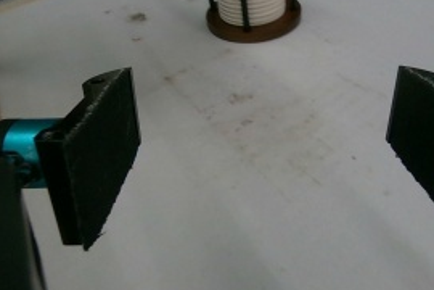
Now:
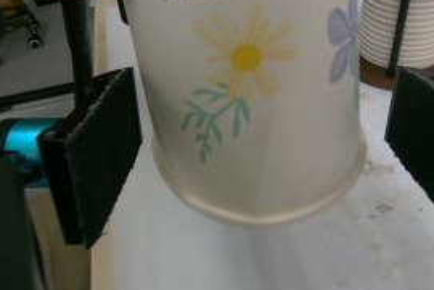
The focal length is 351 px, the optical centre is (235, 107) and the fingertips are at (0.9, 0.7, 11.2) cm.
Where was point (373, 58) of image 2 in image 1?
[230, 19]
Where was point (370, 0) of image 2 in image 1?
out of view
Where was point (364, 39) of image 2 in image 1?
[220, 5]
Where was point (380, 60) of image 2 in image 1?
[235, 20]
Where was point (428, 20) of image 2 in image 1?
out of view
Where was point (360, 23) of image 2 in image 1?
out of view
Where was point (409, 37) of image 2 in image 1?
out of view
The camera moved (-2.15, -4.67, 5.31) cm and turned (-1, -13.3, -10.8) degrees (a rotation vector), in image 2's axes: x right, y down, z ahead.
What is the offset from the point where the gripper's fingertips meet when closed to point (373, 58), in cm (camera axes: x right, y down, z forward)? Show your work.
Same point in image 1: (230, 19)
Lens distortion: small
Without the rotation = (230, 19) rotated by (1, 13.3, 10.8) degrees = (330, 18)
Parallax in x = 330 - 373 = -43 px
Pixels from centre = 330 - 235 = 95 px
Depth = (focal length × move right - pixels from centre × move ahead) / parallax = (351 × (-2.15) - 95 × 5.31) / (-43) = (-754.65 - 504.45) / (-43) = -1259.1 / (-43) = 29.3 cm
Right of the camera = (x - centre x) × depth / focal length = (373 - 235) × 29.3 / 351 = 11.5 cm
Down from the camera = (y - centre y) × depth / focal length = (58 - 107) × 29.3 / 351 = -4.1 cm
From the fingertips = (right, down, depth) - fingertips = (11.5, -4.1, 29.3) - (0.9, 0.7, 11.2) = (10.6, -4.8, 18.1) cm
Would closing now pinch that exact spot? no
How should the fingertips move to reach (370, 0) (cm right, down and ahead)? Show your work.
Same point in image 1: out of view, so can't triangulate
Depth by eye ≈ 28.0 cm
Right of the camera = (x - centre x) × depth / focal length = (370 - 235) × 28.0 / 351 = 10.8 cm
Down from the camera = (y - centre y) × depth / focal length = (0 - 107) × 28.0 / 351 = -8.5 cm
From the fingertips = (right, down, depth) - fingertips = (10.8, -8.5, 28.0) - (0.9, 0.7, 11.2) = (9.9, -9.2, 16.8) cm
Would closing now pinch that exact spot? no
